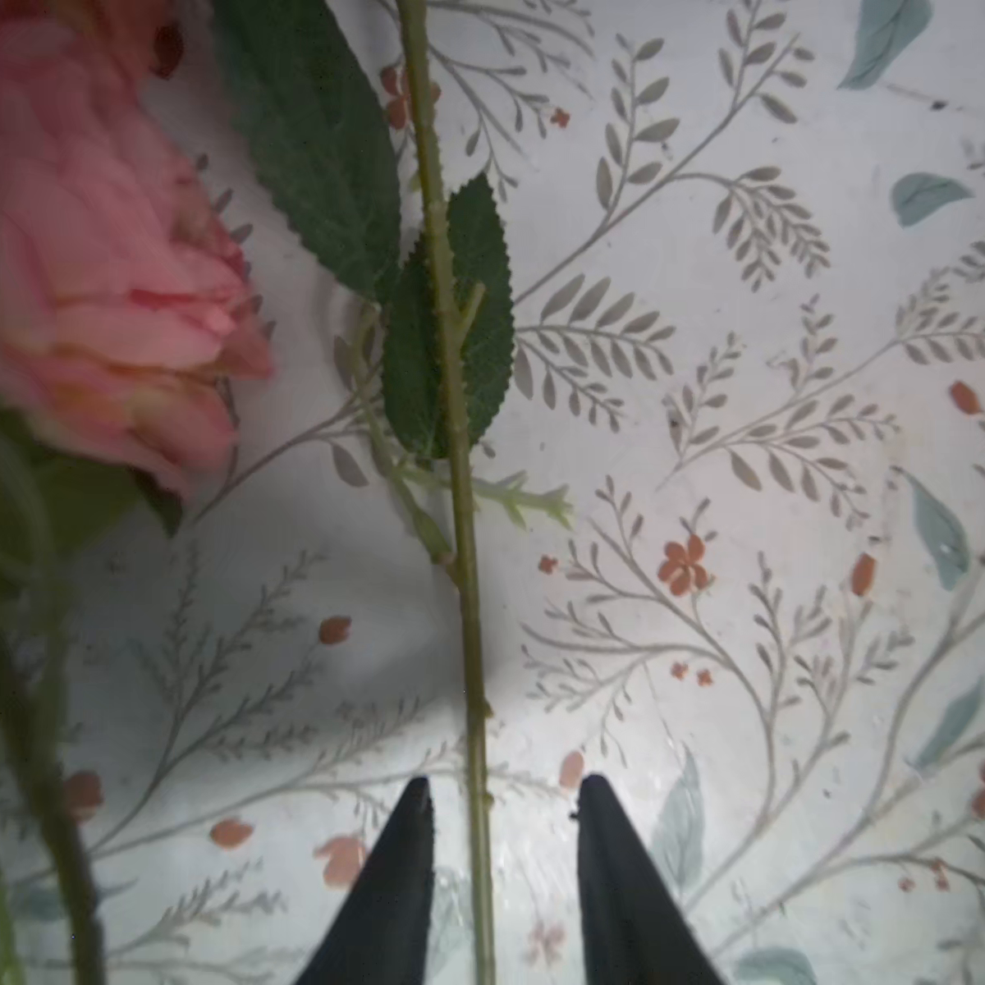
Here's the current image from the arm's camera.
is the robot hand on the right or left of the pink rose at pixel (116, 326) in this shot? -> right
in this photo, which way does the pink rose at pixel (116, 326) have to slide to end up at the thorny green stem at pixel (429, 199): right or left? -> right
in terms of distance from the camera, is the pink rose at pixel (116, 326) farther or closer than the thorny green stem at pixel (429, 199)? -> closer
